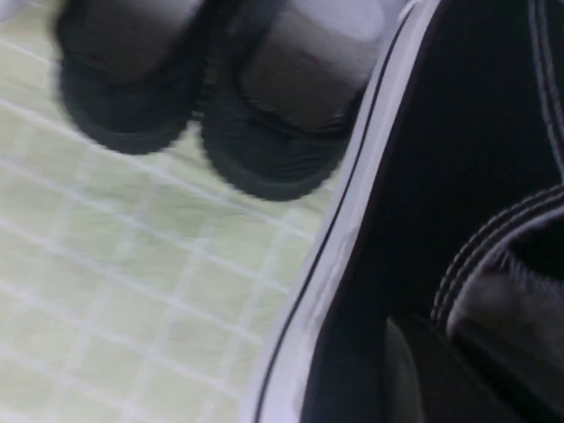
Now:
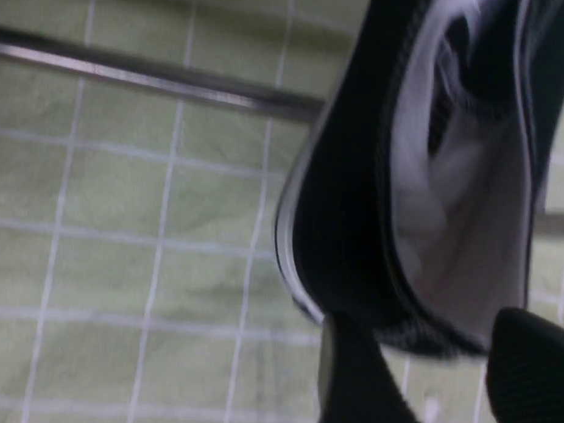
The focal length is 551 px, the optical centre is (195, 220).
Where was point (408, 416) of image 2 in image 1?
on the gripper
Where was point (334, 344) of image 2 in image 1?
on the gripper
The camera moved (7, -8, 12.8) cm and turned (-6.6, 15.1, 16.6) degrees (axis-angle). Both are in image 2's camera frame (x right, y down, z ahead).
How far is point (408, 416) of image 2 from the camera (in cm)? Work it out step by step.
Same point in image 1: it moves with the camera, so can't triangulate
Depth ≈ 7.8 cm
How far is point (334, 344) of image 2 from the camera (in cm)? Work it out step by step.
Same point in image 1: it moves with the camera, so can't triangulate
Depth ≈ 10.1 cm
